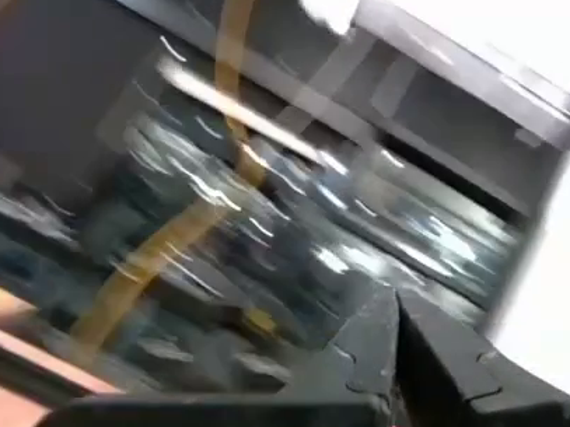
Prompt: Would you say the spot at (517, 163) sits under 4 meters away from the camera?
Response: yep

Prompt: How far away from the viewer does the spot at (546, 119) sit?
Response: 1.85 meters

Prompt: What depth would a depth sensor at the camera report for the spot at (425, 242)?
Response: 1.98 meters

Prompt: From the spot at (425, 242), how far is the spot at (48, 191)?
Response: 1.59 meters

Prompt: So is the spot at (48, 191) further from the camera than 0.79 meters, would you say?
Response: yep

Prompt: Compute the depth of the spot at (532, 118) in camera coordinates.
Response: 1.87 meters

Prompt: Let me know the depth of the spot at (242, 220).
Response: 1.98 meters

Prompt: Estimate the true distance between the spot at (517, 163) and the spot at (548, 114).
Response: 0.26 meters

